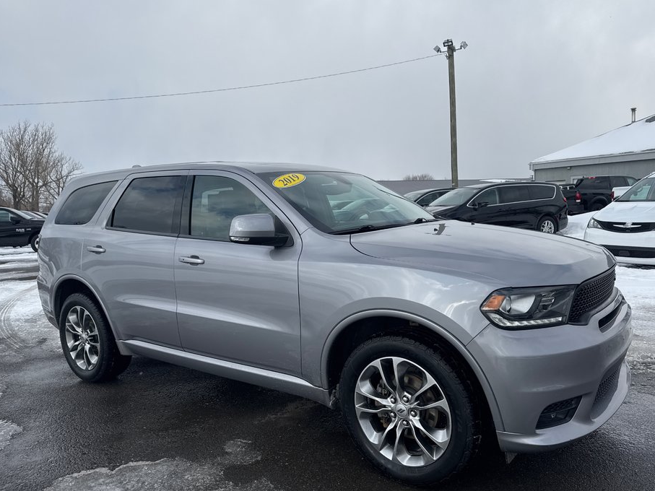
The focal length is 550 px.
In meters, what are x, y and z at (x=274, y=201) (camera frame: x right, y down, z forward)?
(-0.34, -0.28, 3.59)

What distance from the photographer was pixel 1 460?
3.45m

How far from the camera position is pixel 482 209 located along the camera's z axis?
547 inches

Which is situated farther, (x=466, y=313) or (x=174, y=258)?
(x=174, y=258)

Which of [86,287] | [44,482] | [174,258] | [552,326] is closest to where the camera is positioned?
[552,326]

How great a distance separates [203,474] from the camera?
3.15 metres

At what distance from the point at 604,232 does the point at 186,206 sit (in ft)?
24.7

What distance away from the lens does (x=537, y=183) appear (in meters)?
15.1

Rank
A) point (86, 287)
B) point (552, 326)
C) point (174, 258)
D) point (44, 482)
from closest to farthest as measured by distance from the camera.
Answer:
1. point (552, 326)
2. point (44, 482)
3. point (174, 258)
4. point (86, 287)

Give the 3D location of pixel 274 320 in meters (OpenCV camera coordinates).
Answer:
(-0.32, 0.46, 3.37)

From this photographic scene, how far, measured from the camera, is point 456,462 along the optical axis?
2.73m

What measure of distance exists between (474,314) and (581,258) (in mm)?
856

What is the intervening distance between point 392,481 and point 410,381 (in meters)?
0.57

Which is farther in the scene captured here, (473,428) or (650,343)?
(650,343)

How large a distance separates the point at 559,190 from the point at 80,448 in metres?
14.6

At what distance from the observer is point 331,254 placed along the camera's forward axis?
319cm

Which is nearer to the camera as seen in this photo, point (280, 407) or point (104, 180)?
point (280, 407)

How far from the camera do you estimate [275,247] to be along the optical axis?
342 cm

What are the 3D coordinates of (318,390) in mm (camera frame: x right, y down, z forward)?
(-55, 861, 3266)

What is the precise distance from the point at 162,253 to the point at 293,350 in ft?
4.50

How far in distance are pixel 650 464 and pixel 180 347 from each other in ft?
10.0

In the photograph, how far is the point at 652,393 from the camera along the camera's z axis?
12.9 ft

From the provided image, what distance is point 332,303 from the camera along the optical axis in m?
3.10
